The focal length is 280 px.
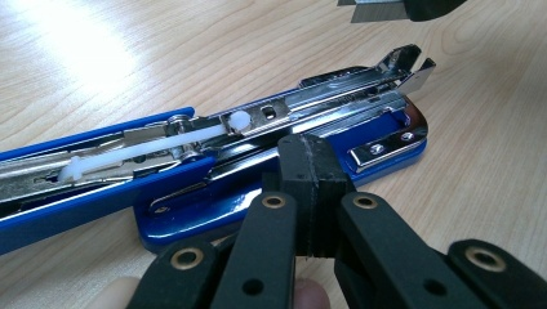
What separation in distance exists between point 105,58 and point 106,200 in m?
0.112

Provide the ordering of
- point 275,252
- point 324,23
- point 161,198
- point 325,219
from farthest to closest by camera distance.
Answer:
point 324,23 → point 161,198 → point 325,219 → point 275,252

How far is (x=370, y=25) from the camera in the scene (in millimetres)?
203

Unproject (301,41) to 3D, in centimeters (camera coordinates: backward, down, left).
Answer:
(-18.3, -7.4, -1.9)

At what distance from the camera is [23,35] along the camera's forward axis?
162mm

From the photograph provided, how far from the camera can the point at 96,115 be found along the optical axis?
5.26 inches

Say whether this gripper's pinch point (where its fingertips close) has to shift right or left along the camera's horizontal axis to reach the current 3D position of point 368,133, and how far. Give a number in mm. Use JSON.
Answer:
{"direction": "right", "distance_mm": 32}

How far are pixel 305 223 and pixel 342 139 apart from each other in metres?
0.053

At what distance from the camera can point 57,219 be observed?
0.078 meters

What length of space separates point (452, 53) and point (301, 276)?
18.6cm

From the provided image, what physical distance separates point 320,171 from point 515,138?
0.142m

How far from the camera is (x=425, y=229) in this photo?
0.116 meters

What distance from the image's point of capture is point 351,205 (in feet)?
0.223

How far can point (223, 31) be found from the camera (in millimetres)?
181

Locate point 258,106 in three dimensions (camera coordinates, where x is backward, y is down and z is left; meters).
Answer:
(-0.104, -0.018, 0.005)

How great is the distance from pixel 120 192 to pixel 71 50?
12.6 cm

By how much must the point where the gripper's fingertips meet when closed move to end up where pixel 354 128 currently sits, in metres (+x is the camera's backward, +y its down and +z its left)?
(-0.006, -0.018, -0.024)

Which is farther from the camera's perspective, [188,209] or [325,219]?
[188,209]

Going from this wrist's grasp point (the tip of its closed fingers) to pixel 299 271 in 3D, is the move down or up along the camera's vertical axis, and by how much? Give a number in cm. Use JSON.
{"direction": "down", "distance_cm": 3.5}

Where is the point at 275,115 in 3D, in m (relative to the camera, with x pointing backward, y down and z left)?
(-0.103, -0.014, -0.001)

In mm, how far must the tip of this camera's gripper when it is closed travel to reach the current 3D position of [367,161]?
29

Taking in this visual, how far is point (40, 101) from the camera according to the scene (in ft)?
0.445

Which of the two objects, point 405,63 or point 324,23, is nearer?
point 405,63

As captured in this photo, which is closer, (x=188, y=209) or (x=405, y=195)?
(x=188, y=209)

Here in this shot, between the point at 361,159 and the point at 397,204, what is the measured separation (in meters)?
0.028

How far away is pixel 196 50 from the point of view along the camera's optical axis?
168 mm

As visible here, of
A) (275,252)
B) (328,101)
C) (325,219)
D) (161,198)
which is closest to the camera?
(275,252)
